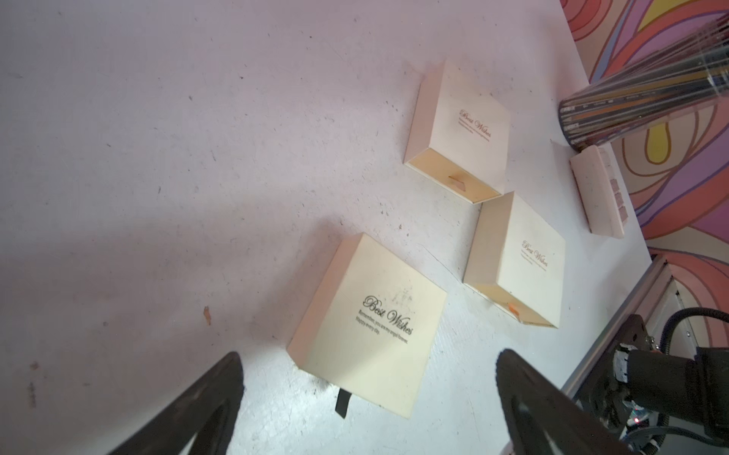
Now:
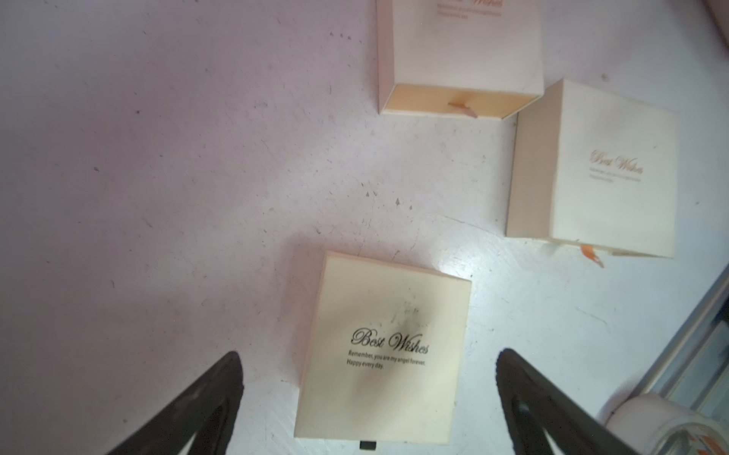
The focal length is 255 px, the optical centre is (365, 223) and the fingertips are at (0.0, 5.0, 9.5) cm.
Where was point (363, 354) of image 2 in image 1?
[368, 316]
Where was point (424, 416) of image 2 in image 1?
[397, 388]
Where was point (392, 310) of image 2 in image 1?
[395, 292]
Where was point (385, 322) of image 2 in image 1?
[388, 298]
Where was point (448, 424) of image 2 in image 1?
[412, 401]
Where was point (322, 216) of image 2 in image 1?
[347, 213]
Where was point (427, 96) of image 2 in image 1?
[440, 165]
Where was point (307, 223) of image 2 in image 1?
[335, 213]
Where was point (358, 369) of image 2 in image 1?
[362, 328]
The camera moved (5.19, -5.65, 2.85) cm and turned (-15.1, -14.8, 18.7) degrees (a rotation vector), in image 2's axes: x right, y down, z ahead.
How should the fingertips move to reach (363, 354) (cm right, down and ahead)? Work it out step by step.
Same point in image 1: (368, 316)
Lens distortion: small
Corrected for the turn = (368, 316) rotated by (15.1, 14.8, -18.7) degrees = (452, 232)
Shift in y = 232 - 354 = -122 px
Pixels from centre = 232 - 223 = 9 px
Depth = (focal length * move down - pixels from centre * move ahead) / shift = (255 * (-5.65) - 9 * 2.85) / (-122) = (-1440.75 - 25.65) / (-122) = -1466.4 / (-122) = 12.0 cm
Right of the camera: about -0.1 cm
Down from the camera: about 5.8 cm
From the fingertips = (right, down, depth) - fingertips = (-0.1, 5.8, 12.0) - (0.0, 5.0, 9.5) = (-0.1, 0.8, 2.5) cm
Would closing now pinch that exact spot? no
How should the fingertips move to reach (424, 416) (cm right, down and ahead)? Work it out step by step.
Same point in image 1: (397, 388)
Lens distortion: small
Corrected for the turn = (397, 388) rotated by (15.1, 14.8, -18.7) degrees = (499, 288)
Shift in y = 288 - 416 = -128 px
Pixels from centre = 288 - 223 = 65 px
Depth = (focal length * move down - pixels from centre * move ahead) / shift = (255 * (-5.65) - 65 * 2.85) / (-128) = (-1440.75 - 185.25) / (-128) = -1626 / (-128) = 12.7 cm
Right of the camera: about 2.9 cm
Down from the camera: about 9.0 cm
From the fingertips = (right, down, depth) - fingertips = (2.9, 9.0, 12.7) - (0.0, 5.0, 9.5) = (2.9, 4.0, 3.2) cm
Would closing now pinch that exact spot? no
